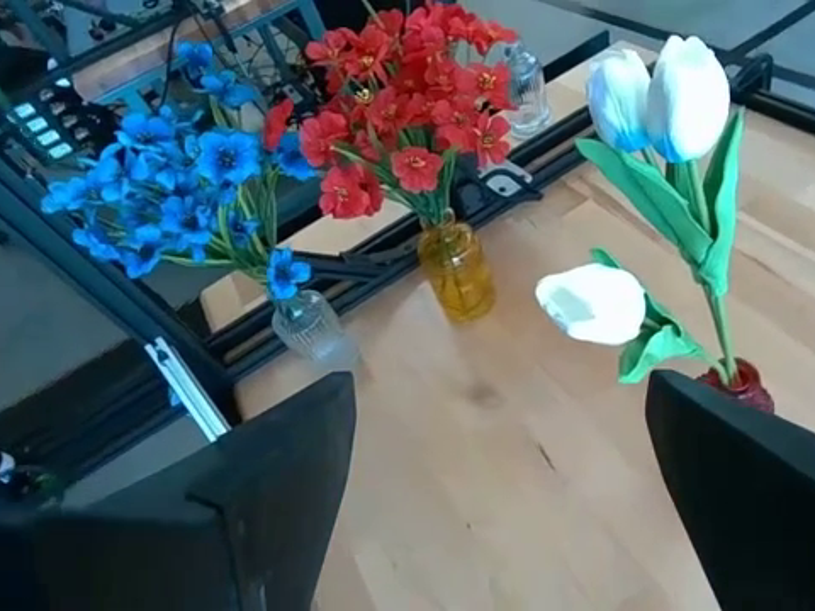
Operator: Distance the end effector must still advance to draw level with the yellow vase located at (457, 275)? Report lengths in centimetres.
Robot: 43.0 cm
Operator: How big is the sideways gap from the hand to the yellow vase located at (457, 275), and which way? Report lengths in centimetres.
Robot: left: 0.8 cm
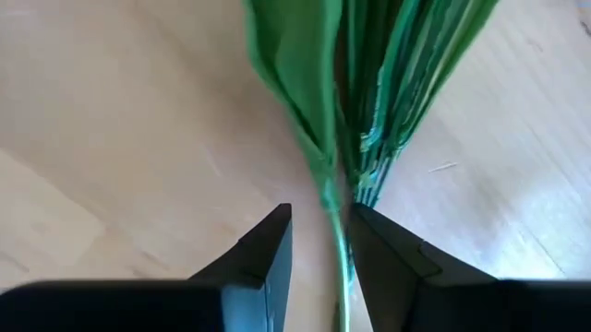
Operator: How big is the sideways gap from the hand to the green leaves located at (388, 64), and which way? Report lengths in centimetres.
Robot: right: 1.8 cm
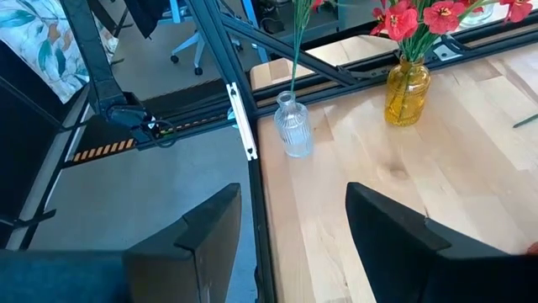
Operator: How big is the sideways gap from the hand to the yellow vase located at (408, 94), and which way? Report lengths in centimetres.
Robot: right: 21.7 cm
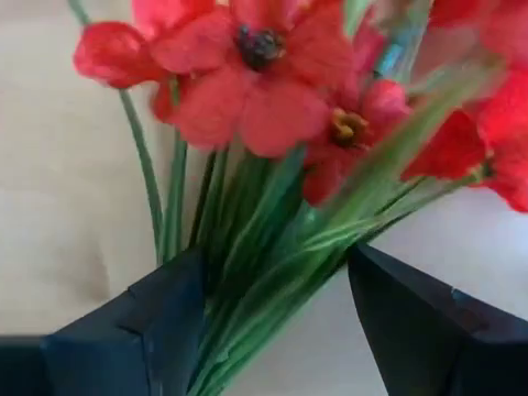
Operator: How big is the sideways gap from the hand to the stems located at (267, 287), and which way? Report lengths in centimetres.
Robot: left: 0.5 cm
